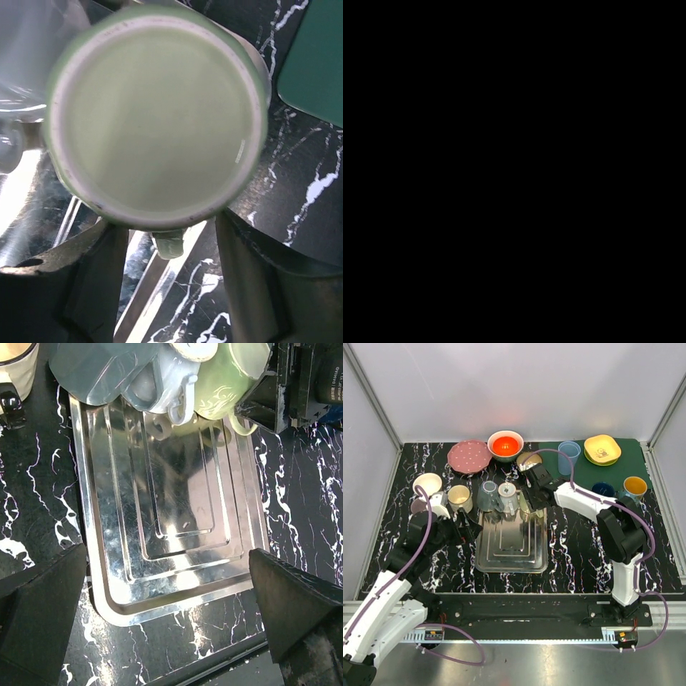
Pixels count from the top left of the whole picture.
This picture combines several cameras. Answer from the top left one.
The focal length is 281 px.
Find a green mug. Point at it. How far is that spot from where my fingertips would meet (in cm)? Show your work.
Where the fingertips would meet: pixel (171, 211), depth ≈ 14.9 cm
Green mug: pixel (158, 122), depth ≈ 9.4 cm
Ahead = object depth − fingertip depth = 9.4 − 14.9 = -5.5 cm
Right of the fingertips ≈ -0.4 cm
Down from the fingertips ≈ -3.7 cm
Distance = √(ahead² + right² + down²) = √((-5.5)² + (-0.4)² + (-3.7)²) = 6.6 cm
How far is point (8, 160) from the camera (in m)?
0.151
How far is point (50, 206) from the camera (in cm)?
19.1
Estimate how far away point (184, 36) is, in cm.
8.7
